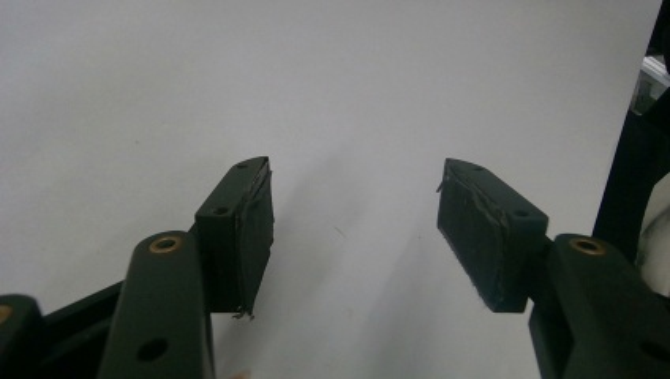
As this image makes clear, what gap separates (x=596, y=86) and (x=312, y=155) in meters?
0.191

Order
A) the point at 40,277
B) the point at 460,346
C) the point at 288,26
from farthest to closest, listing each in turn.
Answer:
the point at 288,26
the point at 460,346
the point at 40,277

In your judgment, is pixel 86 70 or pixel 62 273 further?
pixel 86 70

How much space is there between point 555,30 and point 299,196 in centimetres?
20.7

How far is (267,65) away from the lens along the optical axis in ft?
0.521

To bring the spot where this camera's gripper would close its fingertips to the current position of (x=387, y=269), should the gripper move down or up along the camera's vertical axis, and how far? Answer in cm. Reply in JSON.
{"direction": "down", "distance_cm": 3.7}

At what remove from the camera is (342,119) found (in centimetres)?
15.8

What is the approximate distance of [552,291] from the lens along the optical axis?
2.65 inches

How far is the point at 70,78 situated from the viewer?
0.441 ft

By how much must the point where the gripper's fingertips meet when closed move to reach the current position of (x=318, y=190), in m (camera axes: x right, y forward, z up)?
(-0.012, 0.036, -0.005)

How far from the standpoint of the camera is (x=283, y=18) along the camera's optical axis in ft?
0.561

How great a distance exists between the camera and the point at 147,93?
0.140 meters

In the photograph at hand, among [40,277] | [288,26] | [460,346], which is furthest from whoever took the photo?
[288,26]

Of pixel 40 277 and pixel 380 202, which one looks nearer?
pixel 40 277

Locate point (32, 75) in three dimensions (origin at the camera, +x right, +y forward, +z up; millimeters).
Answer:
(-117, 132, 44)

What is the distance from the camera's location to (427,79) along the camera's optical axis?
179 mm

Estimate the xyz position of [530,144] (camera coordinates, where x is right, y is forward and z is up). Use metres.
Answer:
(0.104, 0.181, 0.024)

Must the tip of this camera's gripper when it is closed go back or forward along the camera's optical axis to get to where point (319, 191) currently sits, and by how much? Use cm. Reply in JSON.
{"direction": "forward", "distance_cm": 3.6}

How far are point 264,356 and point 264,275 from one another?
27mm

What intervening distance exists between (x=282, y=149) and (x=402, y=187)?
0.055 m

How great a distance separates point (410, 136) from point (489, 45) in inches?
3.51

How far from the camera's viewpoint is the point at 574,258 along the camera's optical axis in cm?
6.5

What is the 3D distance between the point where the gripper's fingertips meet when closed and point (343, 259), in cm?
4.3

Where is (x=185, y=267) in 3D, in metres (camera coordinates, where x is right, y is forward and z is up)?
(-0.029, 0.067, -0.015)

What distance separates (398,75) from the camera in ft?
0.578

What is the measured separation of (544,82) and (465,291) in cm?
13.9
